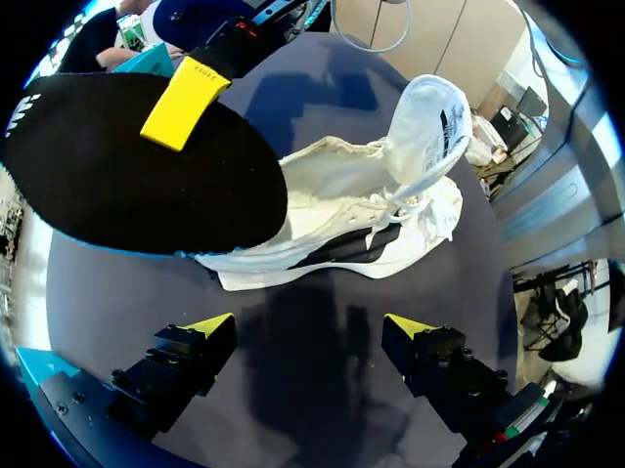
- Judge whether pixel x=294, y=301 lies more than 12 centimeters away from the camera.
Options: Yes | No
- Yes
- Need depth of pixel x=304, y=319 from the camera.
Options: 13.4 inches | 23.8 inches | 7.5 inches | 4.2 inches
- 7.5 inches
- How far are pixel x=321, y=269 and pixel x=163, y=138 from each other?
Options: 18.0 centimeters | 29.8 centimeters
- 18.0 centimeters
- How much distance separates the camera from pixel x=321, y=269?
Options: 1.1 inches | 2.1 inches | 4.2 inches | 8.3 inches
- 8.3 inches
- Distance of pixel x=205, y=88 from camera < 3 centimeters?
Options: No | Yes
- No
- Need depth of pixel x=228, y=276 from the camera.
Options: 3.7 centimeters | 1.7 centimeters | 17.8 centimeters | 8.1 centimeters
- 17.8 centimeters
